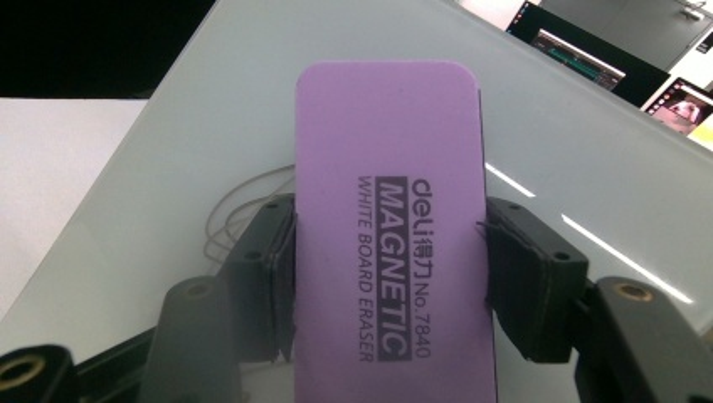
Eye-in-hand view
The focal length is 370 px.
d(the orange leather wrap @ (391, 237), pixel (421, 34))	Not in view.
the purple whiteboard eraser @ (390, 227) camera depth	8.6 centimeters.
